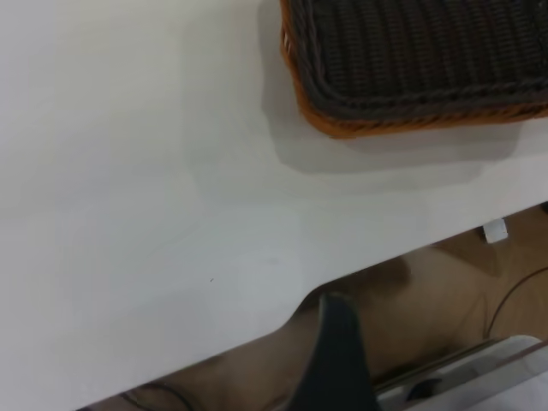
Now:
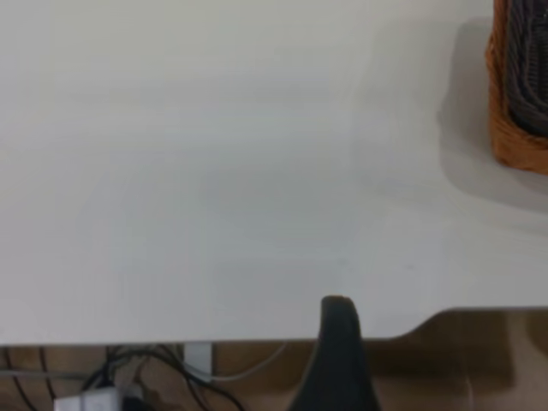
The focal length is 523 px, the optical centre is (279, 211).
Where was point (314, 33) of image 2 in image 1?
[114, 50]
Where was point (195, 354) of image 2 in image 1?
hidden
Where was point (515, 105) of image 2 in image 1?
[317, 104]
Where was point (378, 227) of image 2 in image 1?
[236, 232]
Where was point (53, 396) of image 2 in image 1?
out of view
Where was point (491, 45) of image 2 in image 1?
[285, 41]
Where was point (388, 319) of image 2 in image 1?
[269, 316]
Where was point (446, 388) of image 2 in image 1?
[354, 305]
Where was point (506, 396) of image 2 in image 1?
[405, 294]
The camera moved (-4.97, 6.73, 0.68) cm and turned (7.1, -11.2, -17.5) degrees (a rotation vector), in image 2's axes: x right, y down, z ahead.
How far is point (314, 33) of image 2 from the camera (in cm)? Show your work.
Same point in image 1: (114, 50)
Lens distortion: small
Without the rotation = (114, 50) rotated by (-7.1, 11.2, 17.5) degrees = (266, 98)
Disparity in y = 98 - 33 = 65 px
Pixels from centre = 98 - 211 = -113 px
Depth = (focal length * move down - pixels from centre * move ahead) / disparity = (523 * 6.73 - (-113) * 0.68) / 65 = (3519.79 - (-76.84)) / 65 = 3596.63 / 65 = 55.3 cm
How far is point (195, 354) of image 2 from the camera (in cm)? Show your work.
Same point in image 1: hidden, so can't triangulate
Depth by eye: about 119.6 cm
